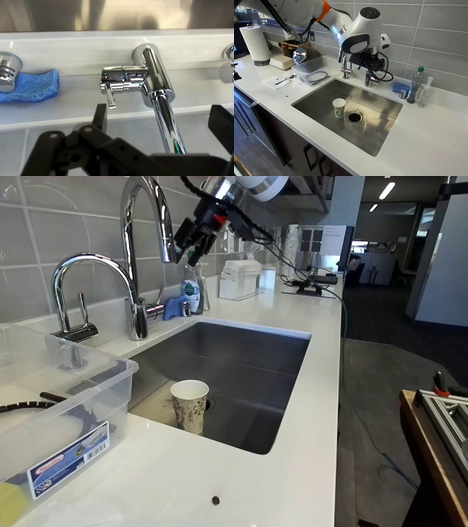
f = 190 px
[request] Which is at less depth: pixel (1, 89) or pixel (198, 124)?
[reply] pixel (1, 89)
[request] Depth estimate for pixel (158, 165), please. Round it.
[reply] 0.08 m
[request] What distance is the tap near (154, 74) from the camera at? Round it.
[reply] 0.32 m
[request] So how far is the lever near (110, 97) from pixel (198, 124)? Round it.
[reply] 0.18 m
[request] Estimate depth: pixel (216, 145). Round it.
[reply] 0.34 m
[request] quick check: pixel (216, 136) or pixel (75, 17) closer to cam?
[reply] pixel (216, 136)
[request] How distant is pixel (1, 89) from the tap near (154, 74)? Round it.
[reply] 0.25 m
